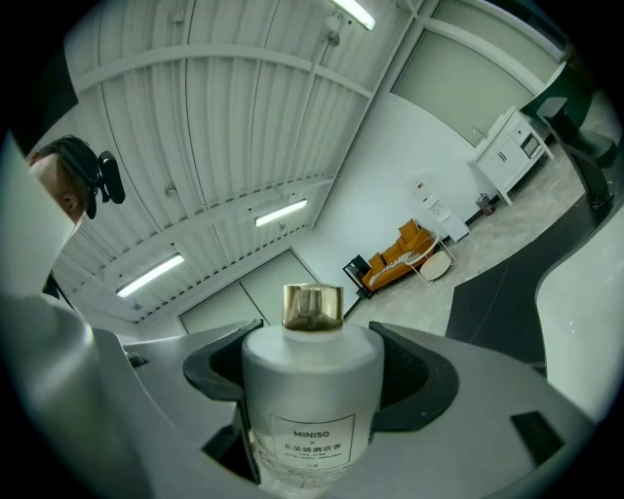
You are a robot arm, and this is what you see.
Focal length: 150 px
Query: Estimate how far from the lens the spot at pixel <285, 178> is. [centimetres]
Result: 250 centimetres
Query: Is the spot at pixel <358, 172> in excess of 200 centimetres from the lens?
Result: yes
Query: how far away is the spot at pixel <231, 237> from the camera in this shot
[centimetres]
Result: 270 centimetres
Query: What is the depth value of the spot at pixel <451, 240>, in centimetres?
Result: 206 centimetres
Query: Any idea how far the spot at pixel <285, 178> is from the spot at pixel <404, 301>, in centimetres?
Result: 289 centimetres
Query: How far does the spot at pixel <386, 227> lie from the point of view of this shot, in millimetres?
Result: 3026 millimetres
